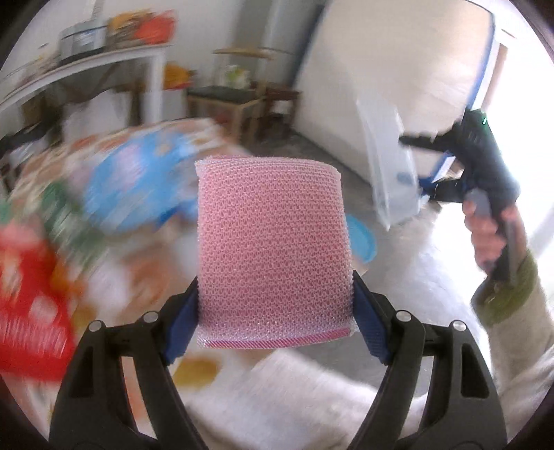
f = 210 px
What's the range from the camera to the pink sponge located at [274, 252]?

The pink sponge located at [274, 252] sits about 9.4 cm away.

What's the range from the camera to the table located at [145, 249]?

The table located at [145, 249] sits about 21.4 cm away.

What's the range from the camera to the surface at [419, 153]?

The surface at [419, 153] sits about 119.9 cm away.

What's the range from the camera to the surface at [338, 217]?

The surface at [338, 217] sits about 10.0 cm away.

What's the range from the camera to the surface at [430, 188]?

The surface at [430, 188] sits about 24.0 cm away.

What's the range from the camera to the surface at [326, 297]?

The surface at [326, 297] sits about 9.2 cm away.

